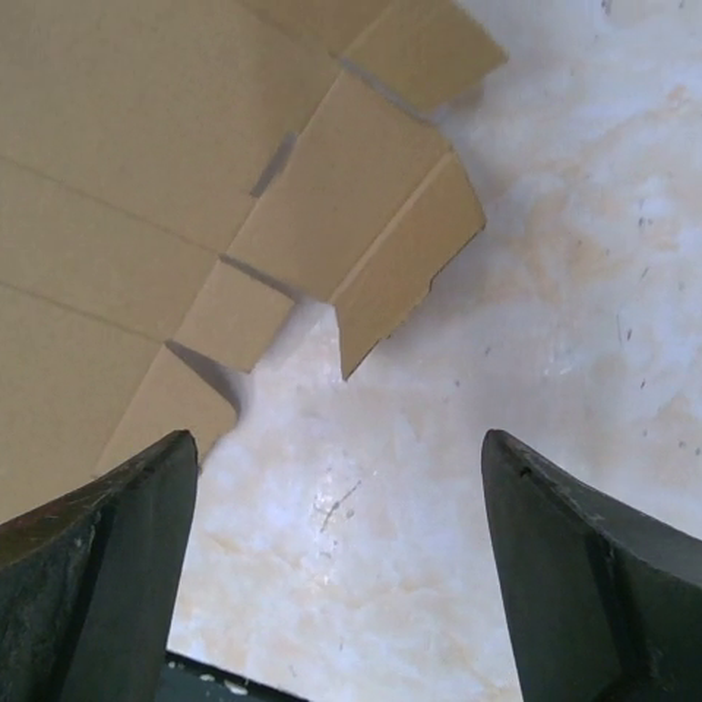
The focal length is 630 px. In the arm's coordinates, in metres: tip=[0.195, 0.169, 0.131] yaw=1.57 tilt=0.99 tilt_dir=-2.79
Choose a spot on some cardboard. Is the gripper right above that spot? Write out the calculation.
Cardboard: pixel (51, 179)
Where the gripper would land: (485, 415)
Error right in the picture ≈ -0.132 m
Error up in the picture ≈ 0.088 m
Picture right, in the arm's axes = (cos(yaw), sin(yaw)) = (cos(1.57), sin(1.57)) = (0.001, 1.000)
Picture up, in the arm's axes = (-sin(yaw), cos(yaw)) = (-1.000, 0.001)
Move = error right · picture right + error up · picture up = -0.132 · (0.001, 1.000) + 0.088 · (-1.000, 0.001) = (-0.088, -0.132) m
Goal = tip + move = (0.195, 0.169) + (-0.088, -0.132) = (0.107, 0.037) m
Length of the move = √((-0.088)² + (-0.132)²) = 0.159 m
Lined up (within 0.02 m)? 0.159 ≥ 0.02, so no
